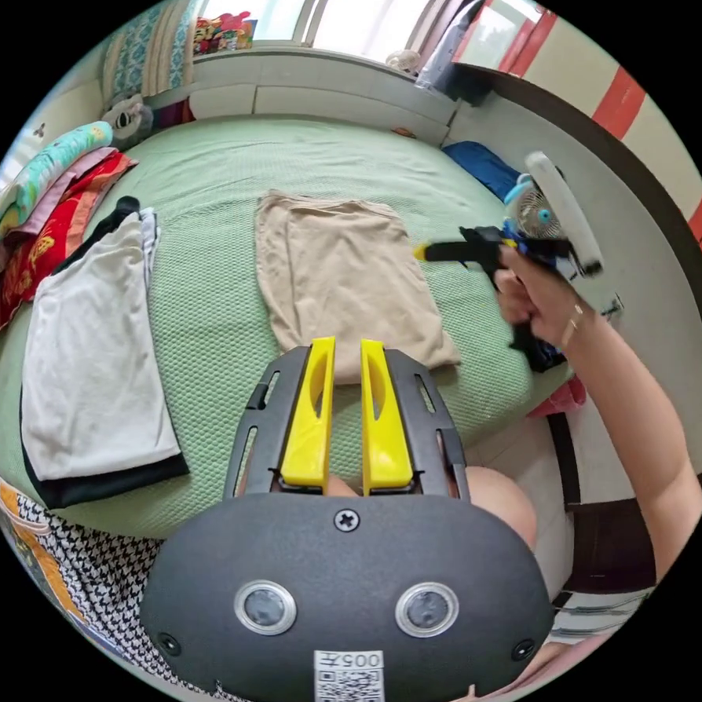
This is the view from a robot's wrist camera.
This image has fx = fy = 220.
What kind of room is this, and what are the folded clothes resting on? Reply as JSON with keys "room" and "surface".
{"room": "bedroom", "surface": "bed with a green cover"}
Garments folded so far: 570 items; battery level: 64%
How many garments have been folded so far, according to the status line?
570 items
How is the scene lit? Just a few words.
Bright daylight from the window
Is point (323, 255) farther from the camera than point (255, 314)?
yep
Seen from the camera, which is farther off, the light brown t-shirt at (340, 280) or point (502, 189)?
Of the light brown t-shirt at (340, 280) and point (502, 189), the one sitting further away is point (502, 189).
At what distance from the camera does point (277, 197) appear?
From the lens, point (277, 197) is about 0.398 meters away.
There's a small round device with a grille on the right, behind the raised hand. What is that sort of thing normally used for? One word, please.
Cooling
